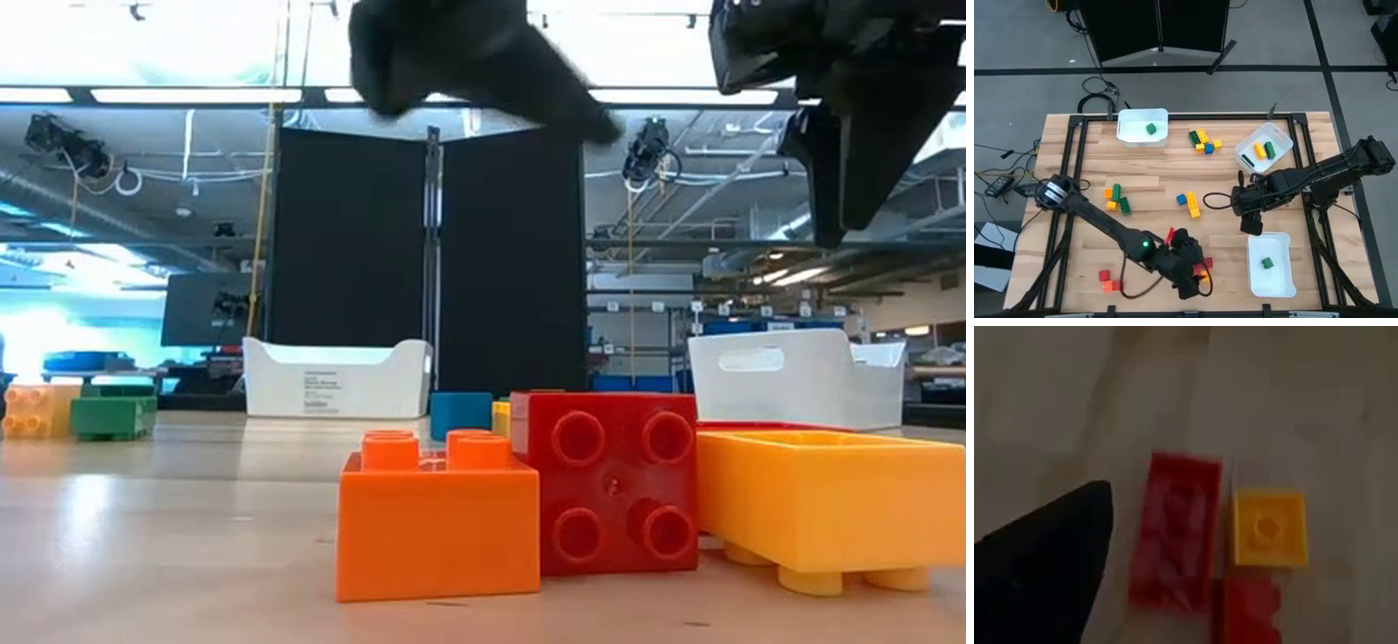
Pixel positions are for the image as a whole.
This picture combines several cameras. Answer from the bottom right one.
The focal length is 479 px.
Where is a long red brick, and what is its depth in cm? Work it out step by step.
Location: (1176, 530)
Edge pixels: (1166, 609), (1185, 456)
Span in pixels = √((1185 - 1166)² + (609 - 456)²) = 154 px
True span ≈ 6.3 cm
Distance = focal length × true span / span in pixels = 479 × 6.3 / 154 = 19.6 cm
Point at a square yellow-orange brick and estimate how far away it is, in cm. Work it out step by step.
Location: (1270, 526)
Edge pixels: (1269, 490), (1269, 568)
Span in pixels = 568 - 490 = 78 px
True span ≈ 3.3 cm
Distance = focal length × true span / span in pixels = 479 × 3.3 / 78 = 20.3 cm
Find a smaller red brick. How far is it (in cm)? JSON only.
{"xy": [1253, 622], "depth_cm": 18.2}
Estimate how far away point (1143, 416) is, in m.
0.239
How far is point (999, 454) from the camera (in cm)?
21.9
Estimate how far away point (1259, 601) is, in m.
0.186
